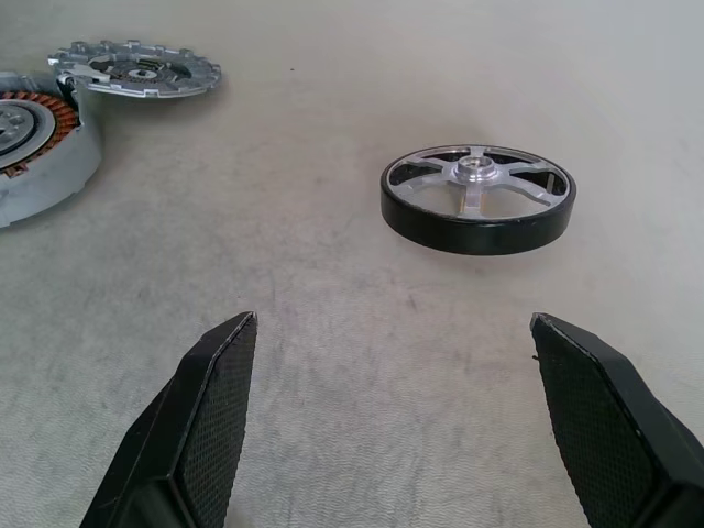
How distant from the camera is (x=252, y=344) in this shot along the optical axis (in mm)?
99

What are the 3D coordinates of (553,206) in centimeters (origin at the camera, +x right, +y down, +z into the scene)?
(8.3, -2.2, 17.7)

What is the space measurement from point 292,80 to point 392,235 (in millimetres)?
150

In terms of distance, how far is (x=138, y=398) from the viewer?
5.67 inches

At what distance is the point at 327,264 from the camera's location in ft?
0.61

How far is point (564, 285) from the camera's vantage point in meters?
0.19

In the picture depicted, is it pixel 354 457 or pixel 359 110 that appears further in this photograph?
pixel 359 110

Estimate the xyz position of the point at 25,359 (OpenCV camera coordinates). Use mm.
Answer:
(-114, 35, 150)

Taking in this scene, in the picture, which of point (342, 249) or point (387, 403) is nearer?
point (387, 403)

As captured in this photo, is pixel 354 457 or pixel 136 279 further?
pixel 136 279

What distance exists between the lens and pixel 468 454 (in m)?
0.14

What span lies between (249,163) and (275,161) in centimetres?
1.4

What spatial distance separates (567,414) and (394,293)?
9.7 centimetres

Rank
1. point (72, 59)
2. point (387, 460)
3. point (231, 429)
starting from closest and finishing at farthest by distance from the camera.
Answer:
point (231, 429)
point (387, 460)
point (72, 59)

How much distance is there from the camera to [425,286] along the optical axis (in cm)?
18.2

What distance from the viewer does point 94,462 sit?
0.13 meters

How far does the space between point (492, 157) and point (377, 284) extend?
0.09 m

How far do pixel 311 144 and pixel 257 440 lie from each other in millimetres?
161

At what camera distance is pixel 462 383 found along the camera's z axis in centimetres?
15.2

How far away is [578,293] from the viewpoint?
0.605 feet

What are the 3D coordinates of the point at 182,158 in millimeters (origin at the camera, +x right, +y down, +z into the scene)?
(-89, -53, 229)

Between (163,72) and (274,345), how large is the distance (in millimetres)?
205

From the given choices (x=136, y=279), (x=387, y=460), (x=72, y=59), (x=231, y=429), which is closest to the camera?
(x=231, y=429)
